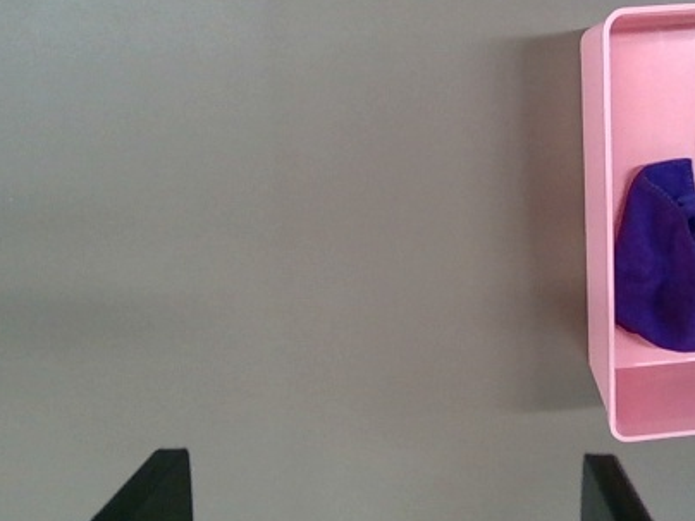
Question: Please report the distance between the lens and the cloth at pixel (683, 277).
Answer: Around 552 mm

Question: The gripper must shift which way to line up with the cloth, left or right?
Answer: Right

